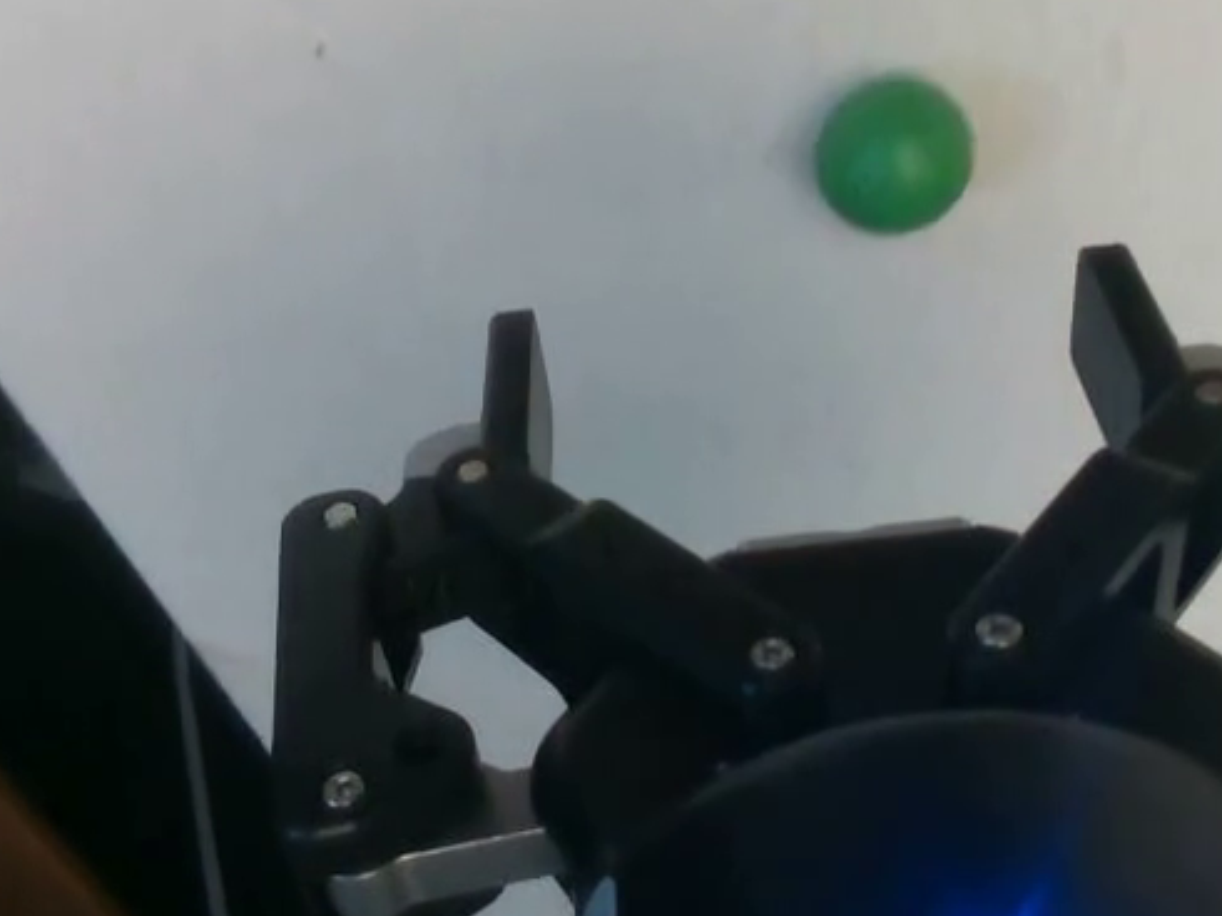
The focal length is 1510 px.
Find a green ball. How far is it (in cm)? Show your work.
Pixel: (894, 153)
Endpoints: (839, 211), (951, 98)
Apparent size = √((951 − 839)² + (211 − 98)²) = 159 px
Actual size ≈ 4.2 cm
Depth = focal length × actual size / apparent size = 1510 × 4.2 / 159 = 39.9 cm
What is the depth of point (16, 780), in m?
0.85
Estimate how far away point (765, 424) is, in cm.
53.2
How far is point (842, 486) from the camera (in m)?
0.55
